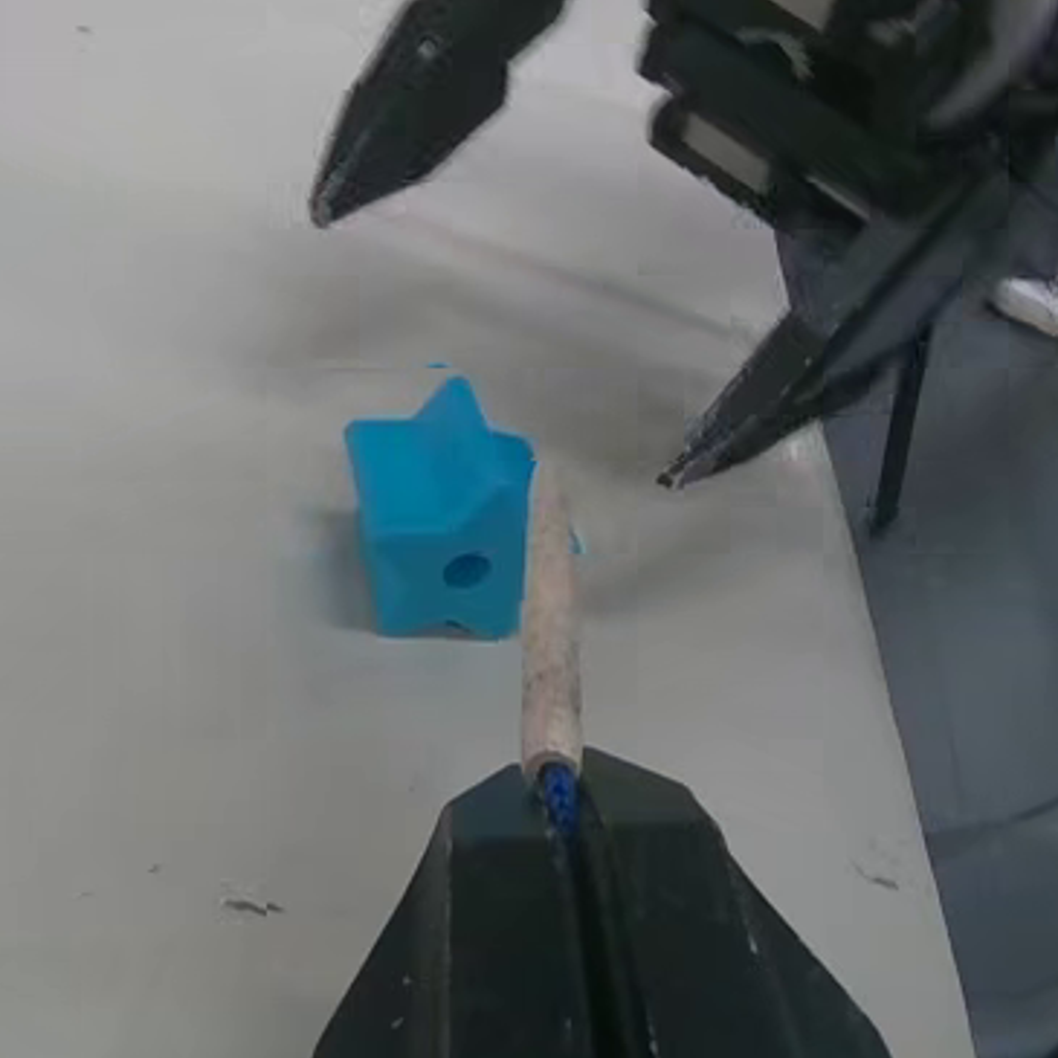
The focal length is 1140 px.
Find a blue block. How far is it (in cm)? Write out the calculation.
Pixel: (442, 482)
Opposite edges: (439, 389), (439, 627)
Span in pixels = 627 - 389 = 238 px
Real span ≈ 3.8 cm
Depth = focal length * real span / span in pixels = 1140 * 3.8 / 238 = 18.2 cm
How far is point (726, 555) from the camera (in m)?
0.224
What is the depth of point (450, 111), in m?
0.206
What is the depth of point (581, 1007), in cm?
6.3
